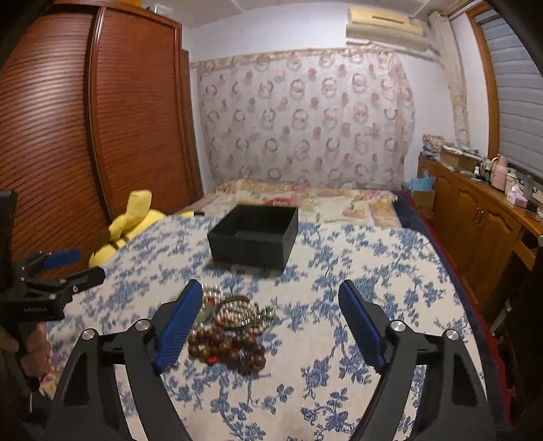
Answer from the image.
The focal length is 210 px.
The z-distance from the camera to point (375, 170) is 193.7 cm.
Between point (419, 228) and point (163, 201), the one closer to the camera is point (419, 228).
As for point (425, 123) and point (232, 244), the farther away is point (425, 123).
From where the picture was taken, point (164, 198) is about 117.9 cm away.
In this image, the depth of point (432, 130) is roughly 154.8 cm.
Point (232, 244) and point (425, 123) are 238.2 cm apart.
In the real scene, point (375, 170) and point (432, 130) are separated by 86.0 cm, point to point.
